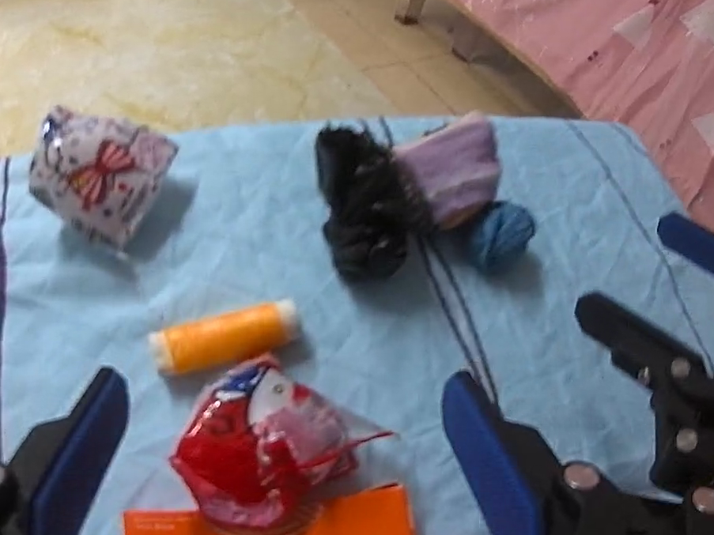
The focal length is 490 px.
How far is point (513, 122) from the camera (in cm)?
29.1
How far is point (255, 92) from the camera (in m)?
1.441
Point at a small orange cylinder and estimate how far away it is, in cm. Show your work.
Location: (239, 334)
Opposite edges: (154, 356), (298, 320)
Apparent span = sqrt((298 - 154)**2 + (356 - 320)**2) = 148 px
Physical span ~ 5.5 cm
Depth = focal length * physical span / apparent span = 490 * 5.5 / 148 = 18.2 cm
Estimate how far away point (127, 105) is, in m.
1.360
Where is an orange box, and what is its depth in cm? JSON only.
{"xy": [366, 527], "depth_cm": 13.6}
